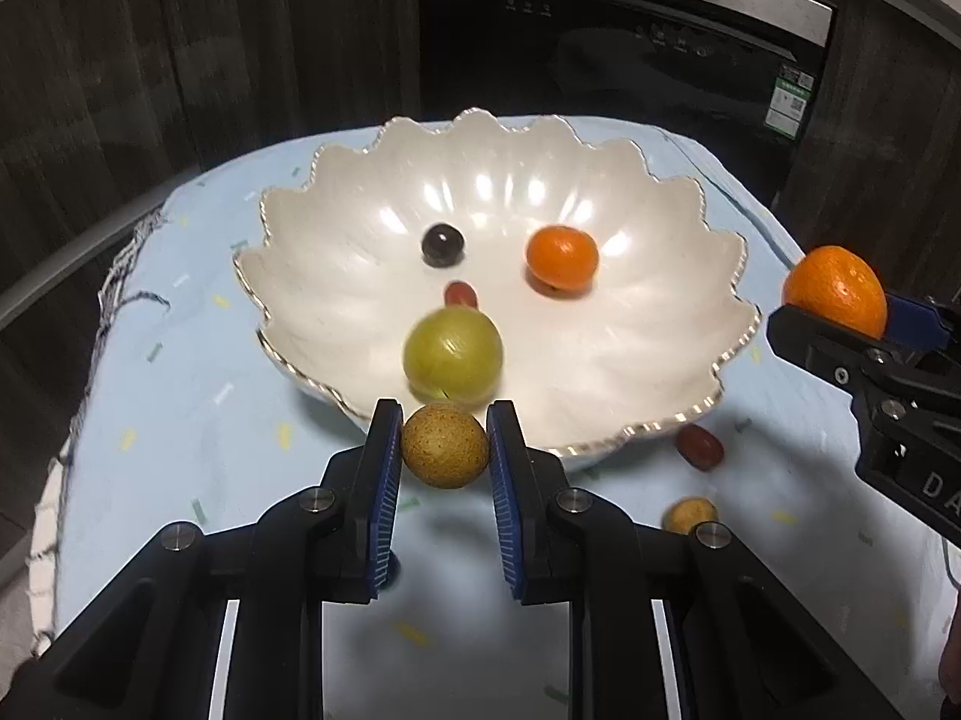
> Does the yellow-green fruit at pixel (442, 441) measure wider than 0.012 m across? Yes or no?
yes
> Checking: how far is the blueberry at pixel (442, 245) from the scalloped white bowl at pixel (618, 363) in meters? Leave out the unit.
0.131
